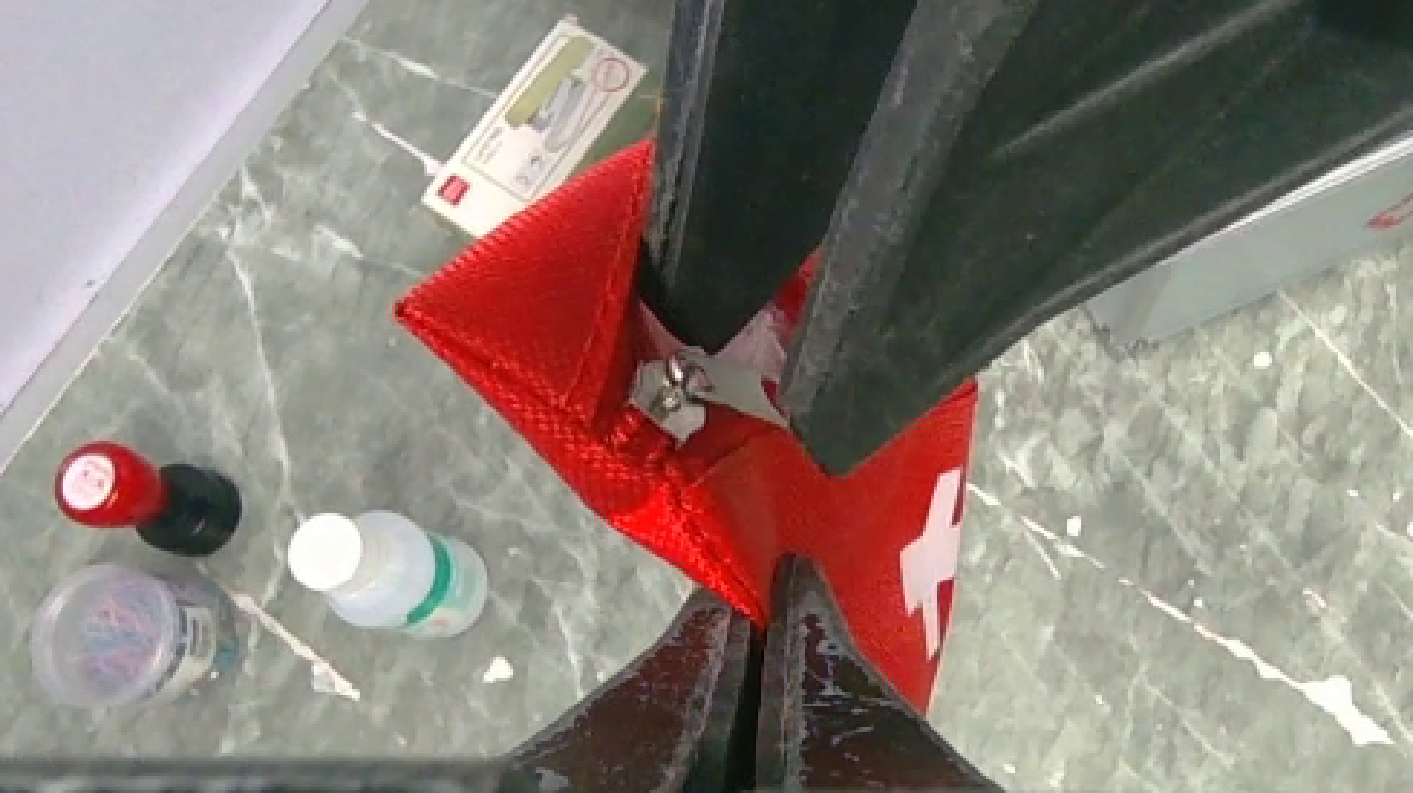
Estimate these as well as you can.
**Which would the camera see as farther away: the red-capped bottle @ <180, 506> or the white bottle @ <379, 569>? Tell me briefly.**
The red-capped bottle is further.

**Set the gripper width for the white bottle @ <379, 569>: how wide is it, in centimeters? A rough figure will do. Tell me briefly.**
Somewhere near 5 cm.

